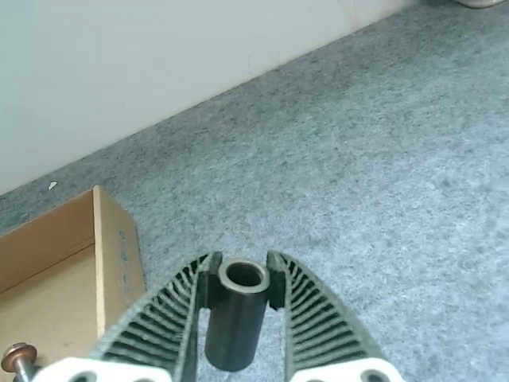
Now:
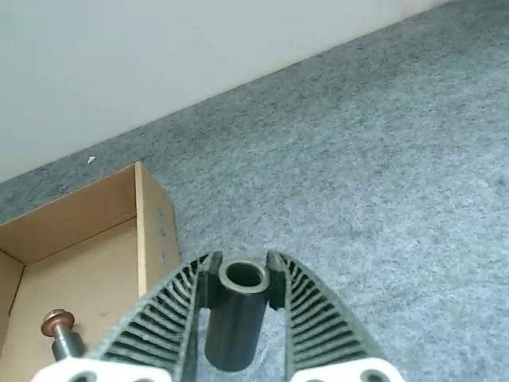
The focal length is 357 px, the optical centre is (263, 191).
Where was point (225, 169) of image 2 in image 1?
[187, 187]
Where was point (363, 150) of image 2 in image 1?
[319, 160]
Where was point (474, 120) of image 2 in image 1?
[420, 126]
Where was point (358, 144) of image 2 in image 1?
[314, 154]
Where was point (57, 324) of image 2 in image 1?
[18, 358]
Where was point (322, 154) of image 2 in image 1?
[281, 167]
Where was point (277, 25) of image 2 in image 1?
[232, 42]
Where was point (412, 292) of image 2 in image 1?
[368, 296]
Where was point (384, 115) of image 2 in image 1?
[338, 125]
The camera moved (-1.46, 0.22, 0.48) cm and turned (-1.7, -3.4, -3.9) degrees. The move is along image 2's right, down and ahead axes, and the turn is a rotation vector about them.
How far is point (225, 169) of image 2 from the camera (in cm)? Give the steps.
Match in image 1: (187, 187)
Lens distortion: small
With the camera's turn undone = (187, 187) rotated by (1.7, 3.4, 3.9) degrees = (210, 172)
Disparity in x = 210 - 225 = -15 px
Pixels from centre = 210 - 263 = -53 px
Depth = (focal length * move right - pixels from centre * move ahead) / disparity = (357 * (-1.46) - (-53) * 0.48) / (-15) = (-521.22 - (-25.44)) / (-15) = -495.78 / (-15) = 33.1 cm
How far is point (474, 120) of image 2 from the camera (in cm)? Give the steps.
Match in image 1: (420, 126)
Lens distortion: small
With the camera's turn undone = (420, 126) rotated by (1.7, 3.4, 3.9) degrees = (452, 125)
Disparity in x = 452 - 474 = -22 px
Pixels from centre = 452 - 263 = 189 px
Depth = (focal length * move right - pixels from centre * move ahead) / disparity = (357 * (-1.46) - 189 * 0.48) / (-22) = (-521.22 - 90.72) / (-22) = -611.94 / (-22) = 27.8 cm
